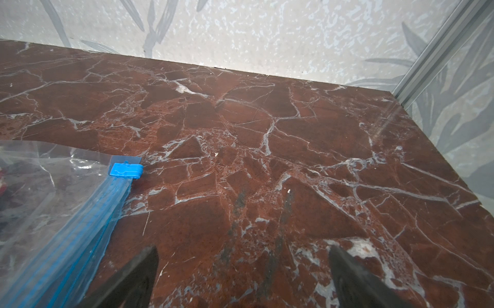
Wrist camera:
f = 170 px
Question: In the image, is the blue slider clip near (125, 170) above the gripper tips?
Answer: Yes.

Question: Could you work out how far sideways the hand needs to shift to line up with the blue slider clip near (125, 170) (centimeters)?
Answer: Left 12.6 cm.

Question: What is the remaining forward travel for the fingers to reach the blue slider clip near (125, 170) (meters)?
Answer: About 0.098 m.

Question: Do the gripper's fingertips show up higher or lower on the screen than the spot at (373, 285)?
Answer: Higher.

